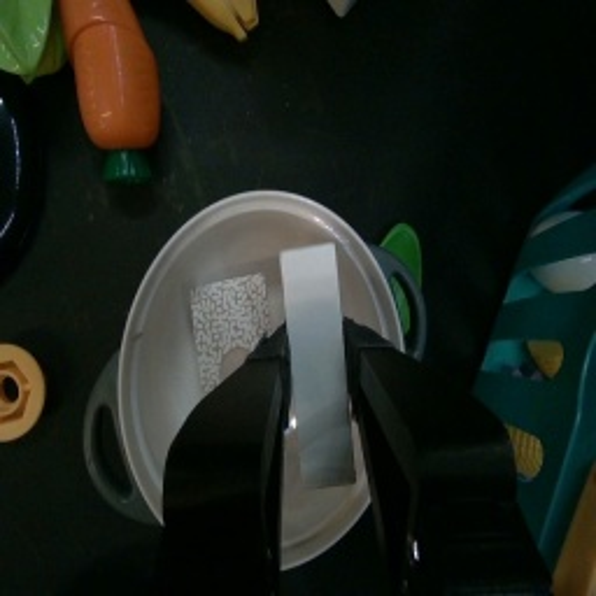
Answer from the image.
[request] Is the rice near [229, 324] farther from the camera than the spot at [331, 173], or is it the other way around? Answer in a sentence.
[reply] Between the rice near [229, 324] and the spot at [331, 173], the one lying at greater depth is the spot at [331, 173].
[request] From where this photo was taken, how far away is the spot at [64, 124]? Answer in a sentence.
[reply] Seen from the camera, the spot at [64, 124] lies at a depth of 17.1 cm.
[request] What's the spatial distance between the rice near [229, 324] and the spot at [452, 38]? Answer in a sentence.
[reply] The rice near [229, 324] and the spot at [452, 38] sit about 17.4 cm from each other.
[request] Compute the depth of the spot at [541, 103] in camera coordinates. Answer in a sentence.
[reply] The image puts the spot at [541, 103] at a depth of 21.5 cm.
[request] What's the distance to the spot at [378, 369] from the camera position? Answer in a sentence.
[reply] The spot at [378, 369] has a depth from the camera of 10.2 cm.
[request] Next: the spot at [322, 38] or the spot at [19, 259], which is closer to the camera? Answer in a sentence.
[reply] Measured from the camera, the closer of the spot at [322, 38] and the spot at [19, 259] is the spot at [19, 259].
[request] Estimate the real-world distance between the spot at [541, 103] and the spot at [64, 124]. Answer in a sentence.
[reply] In the real scene, the spot at [541, 103] and the spot at [64, 124] are separated by 26.0 cm, point to point.
